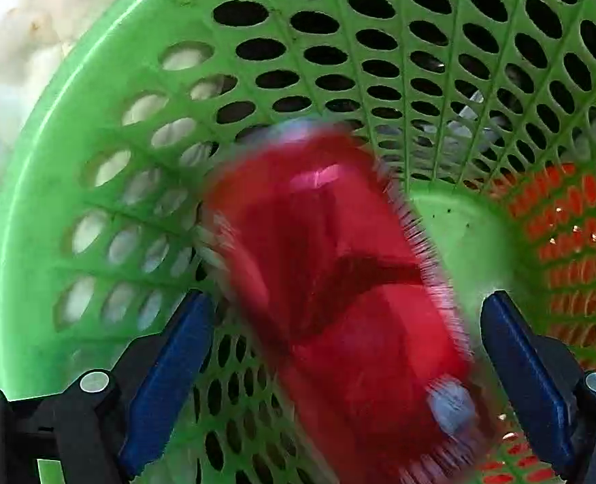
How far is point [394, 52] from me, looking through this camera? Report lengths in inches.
6.5 inches

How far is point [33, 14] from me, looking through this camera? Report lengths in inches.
3.9 inches

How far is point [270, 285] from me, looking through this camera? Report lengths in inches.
3.9 inches

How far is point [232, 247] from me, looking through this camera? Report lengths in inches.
4.1 inches

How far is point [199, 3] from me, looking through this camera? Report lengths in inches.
4.6 inches

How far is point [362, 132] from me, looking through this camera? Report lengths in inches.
8.9 inches

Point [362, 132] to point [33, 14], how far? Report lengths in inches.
6.9 inches

